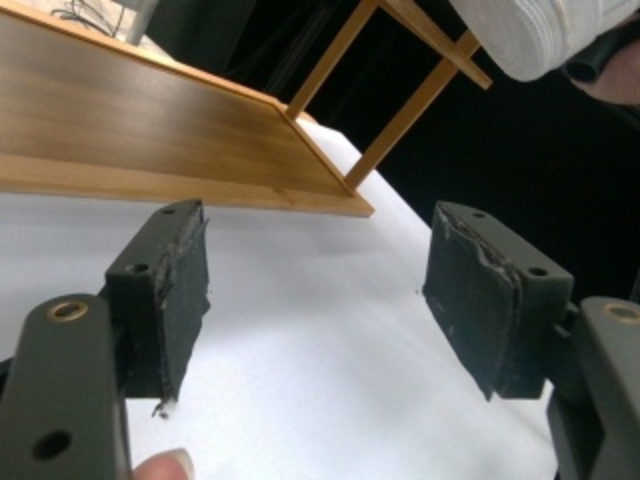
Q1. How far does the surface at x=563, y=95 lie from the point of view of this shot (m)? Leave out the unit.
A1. 1.15

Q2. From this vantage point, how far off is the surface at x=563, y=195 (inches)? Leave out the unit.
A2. 45

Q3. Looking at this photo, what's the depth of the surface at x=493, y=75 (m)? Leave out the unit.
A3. 1.23

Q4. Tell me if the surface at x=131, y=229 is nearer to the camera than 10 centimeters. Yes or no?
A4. No.

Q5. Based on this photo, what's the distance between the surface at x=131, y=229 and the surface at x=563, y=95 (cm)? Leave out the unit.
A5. 121

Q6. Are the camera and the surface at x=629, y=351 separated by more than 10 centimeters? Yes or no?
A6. No.

